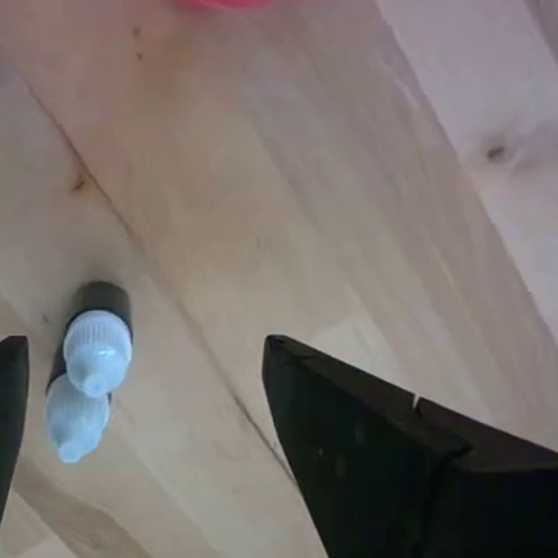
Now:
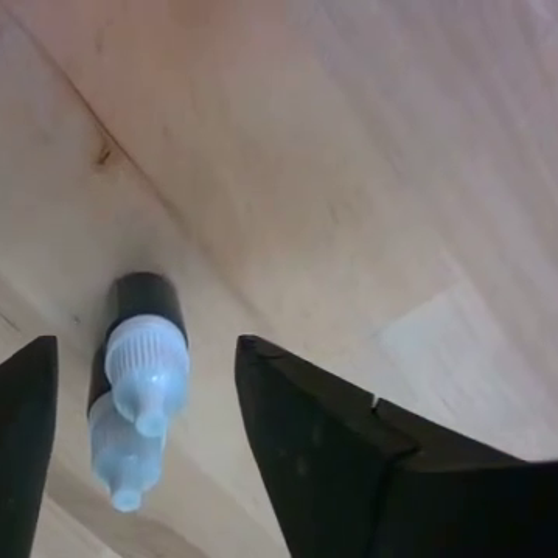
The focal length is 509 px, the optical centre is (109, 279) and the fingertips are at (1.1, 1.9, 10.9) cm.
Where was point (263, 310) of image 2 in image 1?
[198, 319]
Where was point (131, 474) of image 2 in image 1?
[77, 433]
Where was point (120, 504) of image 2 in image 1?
[65, 455]
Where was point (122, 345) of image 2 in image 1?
[78, 331]
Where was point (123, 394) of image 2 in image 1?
[74, 363]
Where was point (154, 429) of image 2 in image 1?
[97, 390]
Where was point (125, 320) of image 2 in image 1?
[83, 313]
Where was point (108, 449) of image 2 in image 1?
[60, 415]
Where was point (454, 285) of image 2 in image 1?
[354, 311]
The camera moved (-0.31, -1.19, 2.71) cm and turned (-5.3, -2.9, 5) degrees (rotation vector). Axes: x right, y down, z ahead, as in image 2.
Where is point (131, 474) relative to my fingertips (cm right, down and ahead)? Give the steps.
Match in image 1: (77, 433)
Lens distortion: small
Corrected for the turn = (77, 433) rotated by (5.3, 2.9, -5) degrees = (114, 384)
Shift in y = 384 - 474 = -90 px
Pixels from centre = 384 - 279 = 105 px
Depth = (focal length · move down - pixels from centre · move ahead) / shift = (509 · (-1.19) - 105 · 2.71) / (-90) = (-605.71 - 284.55) / (-90) = -890.26 / (-90) = 9.9 cm
Right of the camera = (x - centre x) · depth / focal length = (131 - 109) · 9.9 / 509 = 0.4 cm
Down from the camera = (y - centre y) · depth / focal length = (474 - 279) · 9.9 / 509 = 3.8 cm
From the fingertips = (right, down, depth) - fingertips = (0.4, 3.8, 9.9) - (1.1, 1.9, 10.9) = (-0.7, 1.9, -1.0) cm
If I closed now, would that point be between the fingertips? maybe
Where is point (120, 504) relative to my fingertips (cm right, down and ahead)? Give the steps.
Match in image 1: (65, 455)
Lens distortion: small
Corrected for the turn = (65, 455) rotated by (5.3, 2.9, -5) degrees = (105, 405)
Shift in y = 405 - 504 = -99 px
Pixels from centre = 405 - 279 = 126 px
Depth = (focal length · move down - pixels from centre · move ahead) / shift = (509 · (-1.19) - 126 · 2.71) / (-99) = (-605.71 - 341.46) / (-99) = -947.17 / (-99) = 9.6 cm
Right of the camera = (x - centre x) · depth / focal length = (120 - 109) · 9.6 / 509 = 0.2 cm
Down from the camera = (y - centre y) · depth / focal length = (504 - 279) · 9.6 / 509 = 4.2 cm
From the fingertips = (right, down, depth) - fingertips = (0.2, 4.2, 9.6) - (1.1, 1.9, 10.9) = (-0.9, 2.3, -1.3) cm
If I closed now, would that point be between the fingertips? maybe
